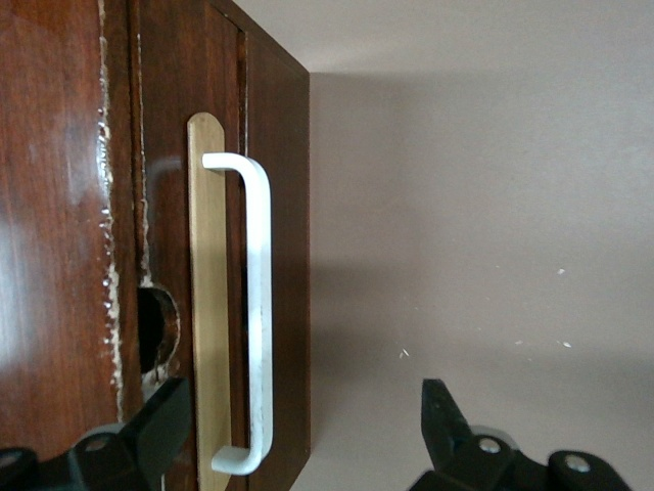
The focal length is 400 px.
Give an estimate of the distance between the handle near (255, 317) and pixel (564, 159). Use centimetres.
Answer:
24.3
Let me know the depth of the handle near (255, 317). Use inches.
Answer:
7.6
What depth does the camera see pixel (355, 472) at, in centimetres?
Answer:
35.5
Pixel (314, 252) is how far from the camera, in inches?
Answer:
13.8
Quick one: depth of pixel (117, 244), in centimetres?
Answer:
15.3
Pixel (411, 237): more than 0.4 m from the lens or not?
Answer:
Nope.
